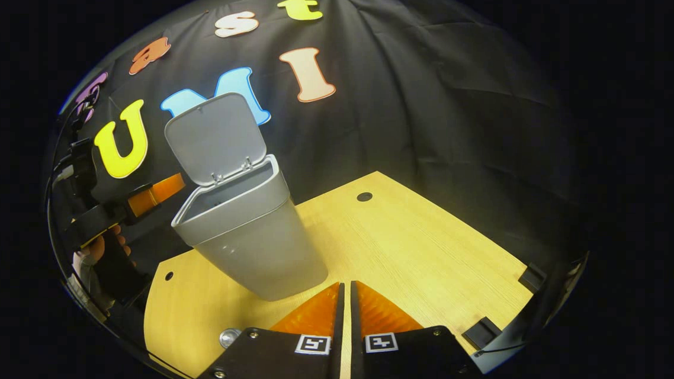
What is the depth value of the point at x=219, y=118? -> It's about 32 cm away.
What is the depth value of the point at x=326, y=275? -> It's about 38 cm away.
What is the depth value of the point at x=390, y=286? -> It's about 33 cm away.
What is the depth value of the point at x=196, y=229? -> It's about 22 cm away.
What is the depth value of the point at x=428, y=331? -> It's about 5 cm away.
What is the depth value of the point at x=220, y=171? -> It's about 38 cm away.
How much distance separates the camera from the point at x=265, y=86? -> Roughly 58 cm from the viewpoint.
